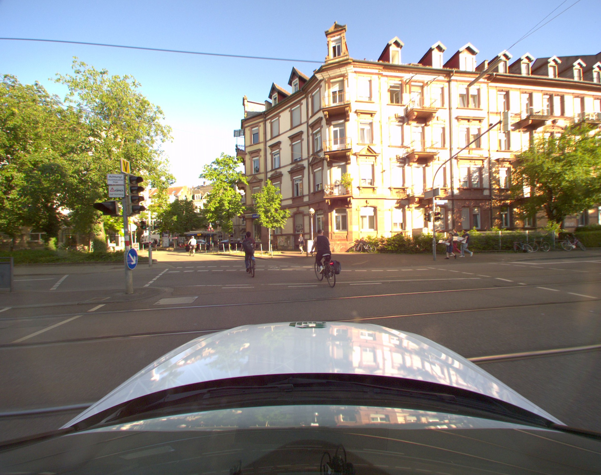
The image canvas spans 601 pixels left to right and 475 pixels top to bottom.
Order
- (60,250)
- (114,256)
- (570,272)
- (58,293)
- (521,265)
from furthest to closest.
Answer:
1. (60,250)
2. (114,256)
3. (521,265)
4. (570,272)
5. (58,293)

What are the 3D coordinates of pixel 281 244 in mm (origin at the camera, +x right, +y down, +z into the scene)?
(-2465, 852, 24196)

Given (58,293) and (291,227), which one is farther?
(291,227)

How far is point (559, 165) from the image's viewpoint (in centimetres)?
1554

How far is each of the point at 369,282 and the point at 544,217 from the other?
69.2 ft

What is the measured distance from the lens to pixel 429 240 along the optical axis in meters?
16.5

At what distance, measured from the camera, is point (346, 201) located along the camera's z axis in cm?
1901

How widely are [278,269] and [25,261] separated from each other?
1626 centimetres

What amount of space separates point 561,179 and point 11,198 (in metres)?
37.8

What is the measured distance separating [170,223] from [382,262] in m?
32.8

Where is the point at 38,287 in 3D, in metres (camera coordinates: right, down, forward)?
(-8.84, 1.69, 7.46)

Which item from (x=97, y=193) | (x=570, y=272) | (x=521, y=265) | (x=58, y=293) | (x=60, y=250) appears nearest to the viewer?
(x=58, y=293)

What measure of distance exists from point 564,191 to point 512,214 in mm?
4975

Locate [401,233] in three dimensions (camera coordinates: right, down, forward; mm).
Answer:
(8254, -248, 19164)

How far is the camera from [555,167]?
15.7 m

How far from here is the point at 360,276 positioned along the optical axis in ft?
28.2

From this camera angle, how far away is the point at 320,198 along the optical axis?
2036 centimetres

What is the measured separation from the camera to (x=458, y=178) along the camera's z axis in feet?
66.5

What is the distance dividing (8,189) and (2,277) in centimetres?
1425

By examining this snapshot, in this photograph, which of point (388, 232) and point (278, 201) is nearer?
point (388, 232)

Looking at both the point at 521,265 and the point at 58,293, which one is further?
the point at 521,265

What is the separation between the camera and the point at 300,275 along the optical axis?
29.7 feet

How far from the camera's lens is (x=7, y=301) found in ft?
17.9
